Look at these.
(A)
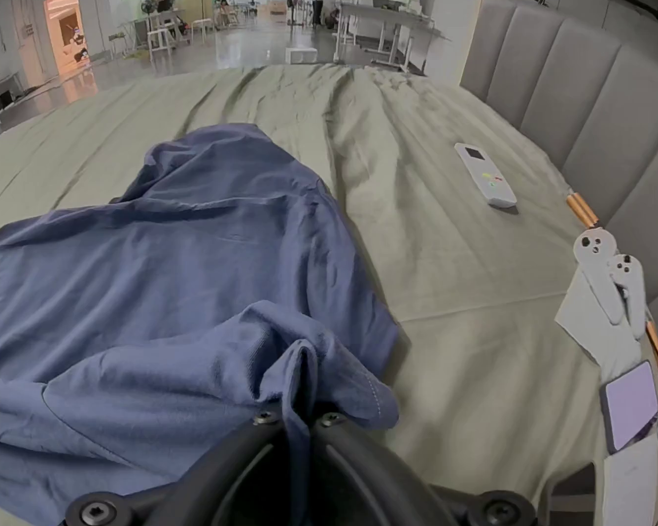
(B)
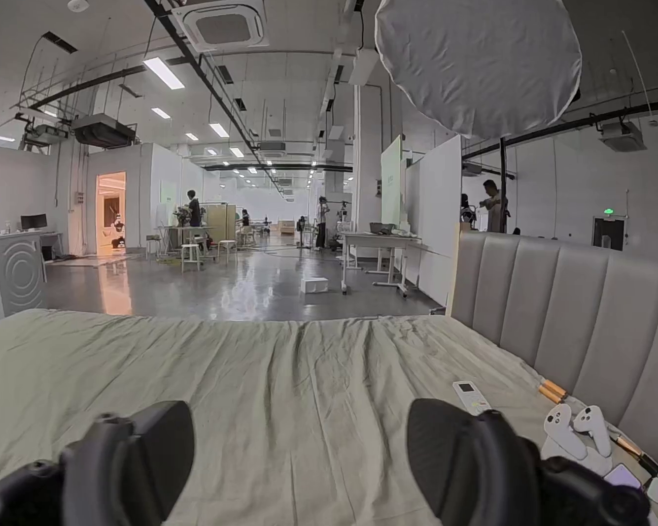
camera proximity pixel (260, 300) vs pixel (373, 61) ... pixel (260, 300)
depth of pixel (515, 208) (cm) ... 775.2
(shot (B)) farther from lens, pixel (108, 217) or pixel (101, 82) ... pixel (108, 217)
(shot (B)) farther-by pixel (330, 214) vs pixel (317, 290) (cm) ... 404.3
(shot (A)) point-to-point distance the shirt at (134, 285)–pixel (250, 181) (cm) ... 15.0
